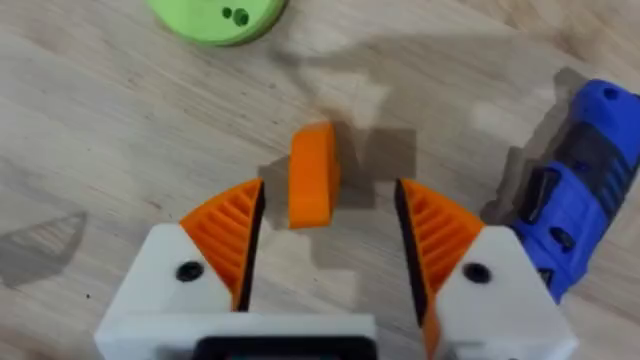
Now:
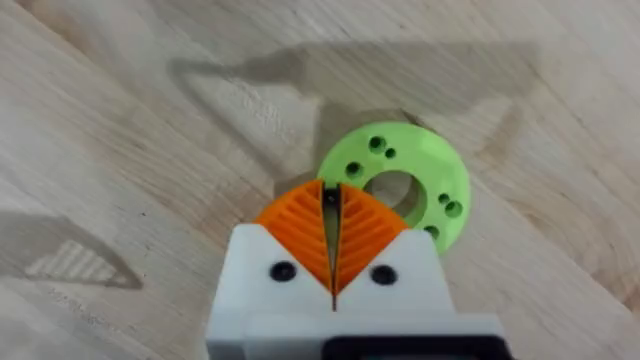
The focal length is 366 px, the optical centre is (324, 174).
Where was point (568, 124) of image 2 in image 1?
out of view
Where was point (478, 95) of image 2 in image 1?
out of view
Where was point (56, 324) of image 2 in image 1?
[4, 185]
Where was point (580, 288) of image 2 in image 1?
[452, 16]
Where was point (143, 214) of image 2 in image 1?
[30, 61]
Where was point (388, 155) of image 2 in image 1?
out of view
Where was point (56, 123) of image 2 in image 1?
out of view
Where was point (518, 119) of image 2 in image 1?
out of view
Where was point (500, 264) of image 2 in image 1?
[357, 14]
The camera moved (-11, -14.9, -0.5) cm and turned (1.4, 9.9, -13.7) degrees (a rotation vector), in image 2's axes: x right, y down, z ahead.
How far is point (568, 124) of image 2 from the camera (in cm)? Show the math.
In image 1: out of view, so can't triangulate
Depth ≈ 21.6 cm
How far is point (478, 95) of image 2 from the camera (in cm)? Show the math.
In image 1: out of view, so can't triangulate
Depth ≈ 21.2 cm
